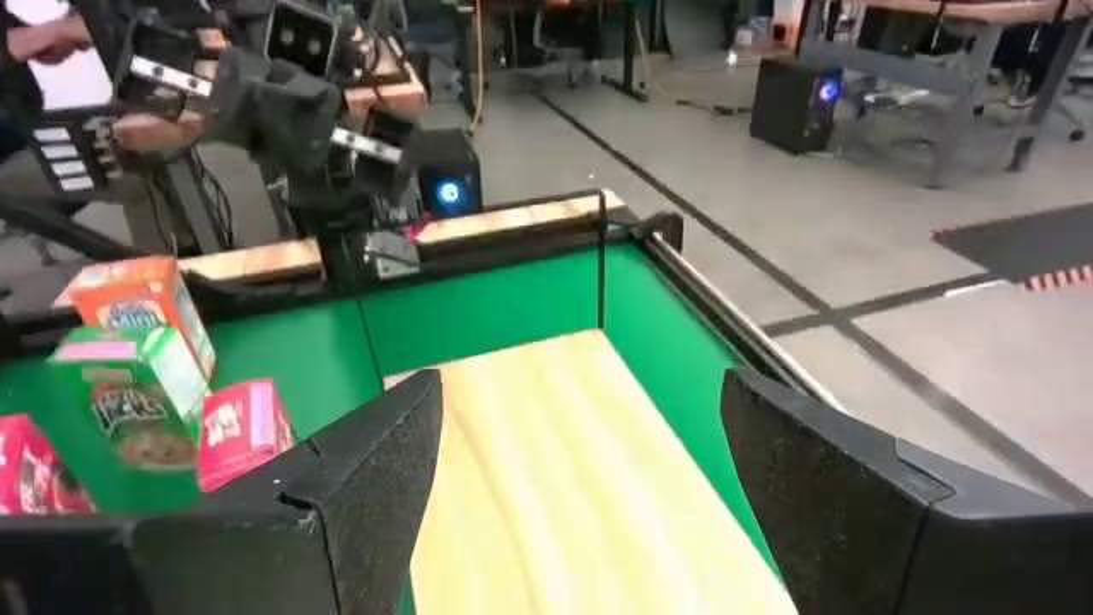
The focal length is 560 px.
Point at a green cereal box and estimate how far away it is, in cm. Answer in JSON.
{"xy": [130, 369], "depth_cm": 39.0}
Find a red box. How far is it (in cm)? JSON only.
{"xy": [245, 419], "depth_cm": 32.1}
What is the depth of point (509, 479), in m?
0.376
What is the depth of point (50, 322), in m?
0.613
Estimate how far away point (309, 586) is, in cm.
5.6
